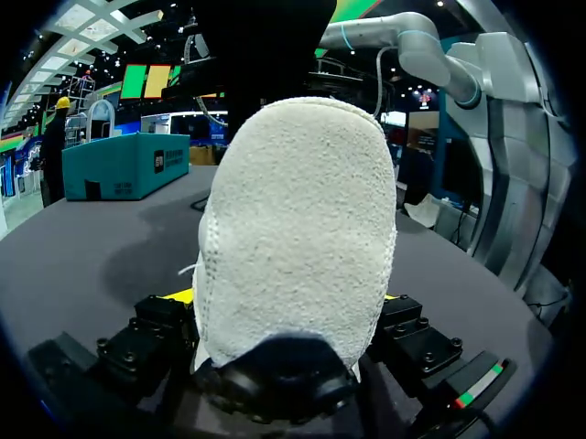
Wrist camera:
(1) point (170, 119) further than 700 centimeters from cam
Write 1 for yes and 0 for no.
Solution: 0
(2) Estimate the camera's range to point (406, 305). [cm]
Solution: 6.6 centimeters or so.
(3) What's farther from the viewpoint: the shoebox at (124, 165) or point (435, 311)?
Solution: That's the shoebox at (124, 165).
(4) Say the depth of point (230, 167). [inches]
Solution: Point (230, 167) sits about 2.2 inches away.
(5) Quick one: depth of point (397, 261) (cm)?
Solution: It's about 21.2 centimeters away.
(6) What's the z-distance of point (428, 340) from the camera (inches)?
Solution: It's roughly 1.8 inches from the lens.
